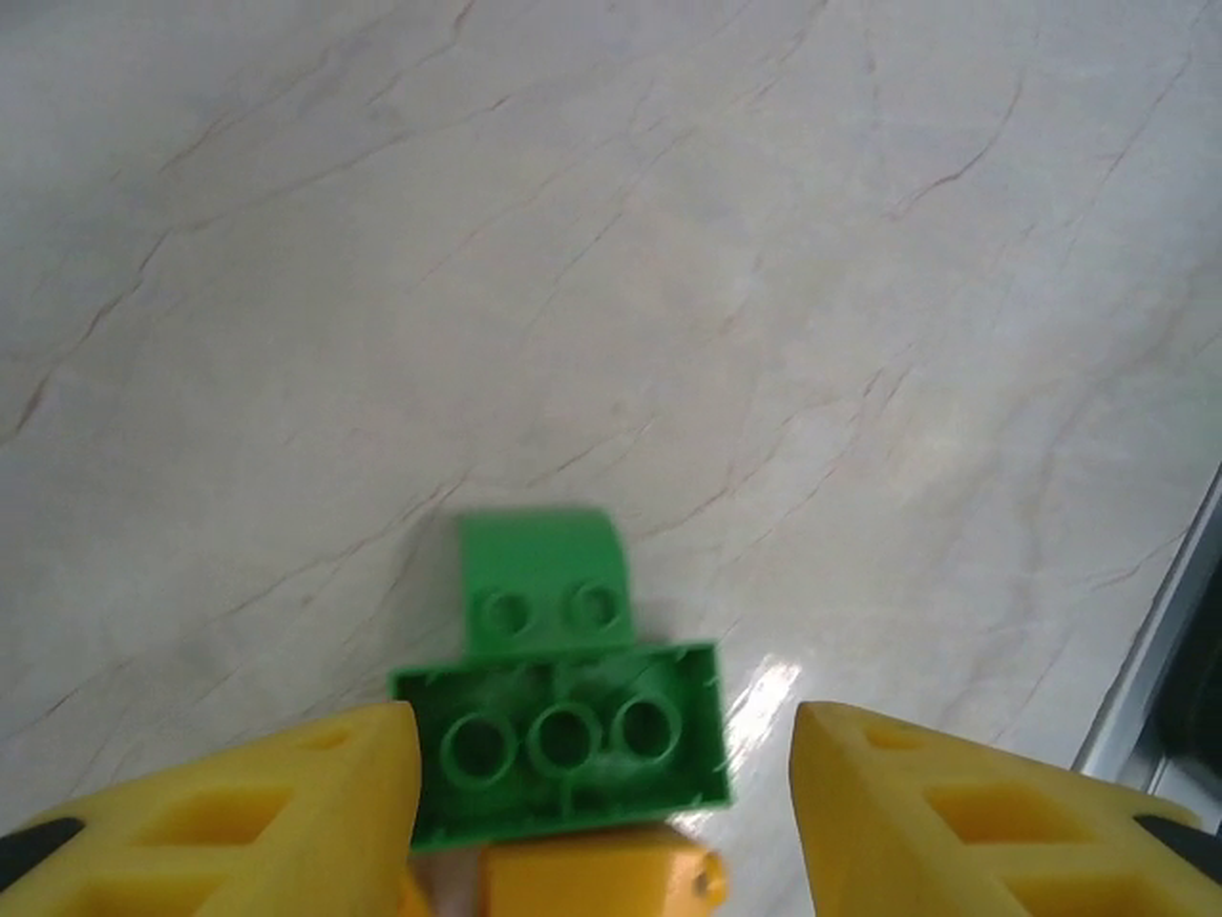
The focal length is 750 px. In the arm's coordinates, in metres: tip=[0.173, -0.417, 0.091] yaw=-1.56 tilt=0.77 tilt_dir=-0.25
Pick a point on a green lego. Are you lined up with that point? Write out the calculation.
Green lego: at (537, 746)
Going straight down, the gripper lands at: (538, 724)
Error right in the image ≈ -0.001 m
Error up in the image ≈ -0.003 m
Image right, in the arm's axes = (cos(yaw), sin(yaw)) = (cos(-1.56), sin(-1.56)) = (0.011, -1.000)
Image up, in the arm's axes = (-sin(yaw), cos(yaw)) = (1.000, 0.011)
Move = error right × image right + error up × image up = -0.001 × (0.011, -1.000) + (-0.003) × (1.000, 0.011) = (-0.003, 0.001) m
Goal = tip + move = (0.173, -0.417) + (-0.003, 0.001) = (0.170, -0.416) m
Distance to move = √((-0.003)² + 0.001²) = 0.003 m
Lined up (within 0.02 m)? 0.003 < 0.02, so yes
